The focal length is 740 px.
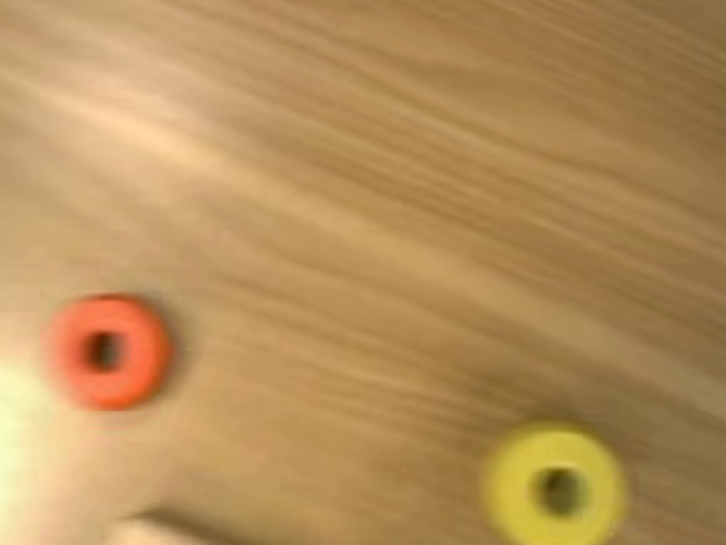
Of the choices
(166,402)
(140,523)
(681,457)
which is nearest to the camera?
(140,523)

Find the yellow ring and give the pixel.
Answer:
(555, 491)

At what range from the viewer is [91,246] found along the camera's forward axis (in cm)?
27.8

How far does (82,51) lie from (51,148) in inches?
1.65

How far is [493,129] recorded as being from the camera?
1.002ft

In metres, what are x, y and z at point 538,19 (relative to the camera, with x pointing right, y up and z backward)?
(0.070, 0.102, -0.316)

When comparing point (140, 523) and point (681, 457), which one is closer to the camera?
point (140, 523)

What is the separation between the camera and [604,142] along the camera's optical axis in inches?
12.19

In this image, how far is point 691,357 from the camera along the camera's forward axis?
299 millimetres

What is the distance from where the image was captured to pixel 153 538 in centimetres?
24.5

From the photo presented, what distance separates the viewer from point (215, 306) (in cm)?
28.0

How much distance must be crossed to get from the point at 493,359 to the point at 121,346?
0.142 m

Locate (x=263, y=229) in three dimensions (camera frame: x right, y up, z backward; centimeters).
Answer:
(-4.0, 1.7, -28.7)

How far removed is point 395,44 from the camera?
1.007ft

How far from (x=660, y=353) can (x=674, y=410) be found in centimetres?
2.2

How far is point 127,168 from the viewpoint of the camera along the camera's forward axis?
0.285 m

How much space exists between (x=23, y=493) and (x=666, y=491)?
0.245 meters
